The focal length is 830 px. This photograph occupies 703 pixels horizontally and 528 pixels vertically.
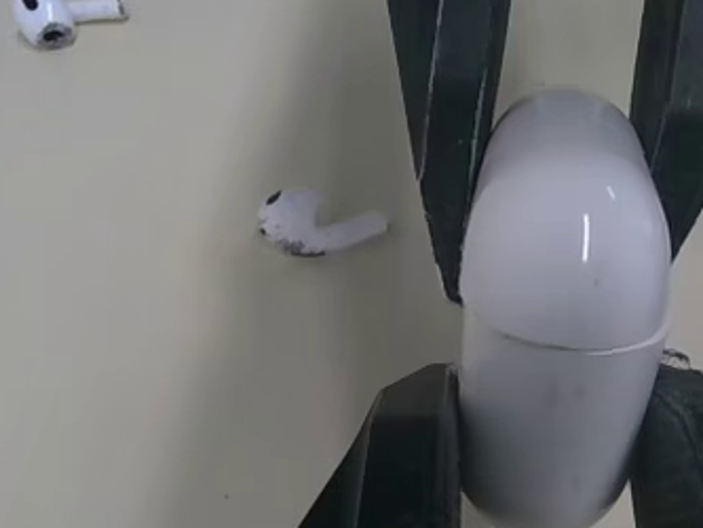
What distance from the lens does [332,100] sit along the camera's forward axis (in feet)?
0.819

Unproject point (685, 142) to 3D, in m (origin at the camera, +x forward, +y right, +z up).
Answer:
(0.093, 0.039, 0.014)

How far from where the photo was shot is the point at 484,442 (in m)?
0.080

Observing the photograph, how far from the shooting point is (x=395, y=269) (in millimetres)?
203

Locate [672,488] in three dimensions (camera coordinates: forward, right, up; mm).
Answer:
(69, 28, -20)

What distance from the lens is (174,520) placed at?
0.163 meters

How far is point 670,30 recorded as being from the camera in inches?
3.76

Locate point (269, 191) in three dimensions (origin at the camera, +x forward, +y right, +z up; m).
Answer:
(0.223, -0.020, 0.019)

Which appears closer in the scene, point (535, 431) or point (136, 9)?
point (535, 431)

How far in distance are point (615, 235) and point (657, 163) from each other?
0.028 m

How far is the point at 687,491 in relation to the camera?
0.065 metres

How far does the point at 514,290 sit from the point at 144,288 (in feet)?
0.471

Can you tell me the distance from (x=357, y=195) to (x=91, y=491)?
9.7 centimetres

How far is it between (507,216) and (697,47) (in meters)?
0.038

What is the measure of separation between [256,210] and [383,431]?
0.490ft

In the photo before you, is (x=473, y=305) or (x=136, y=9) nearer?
(x=473, y=305)

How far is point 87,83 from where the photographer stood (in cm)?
25.8

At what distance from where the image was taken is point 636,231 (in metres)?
0.072

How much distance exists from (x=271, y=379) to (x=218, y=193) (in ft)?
0.199

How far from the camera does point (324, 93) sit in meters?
0.251

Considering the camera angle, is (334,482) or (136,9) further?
(136,9)
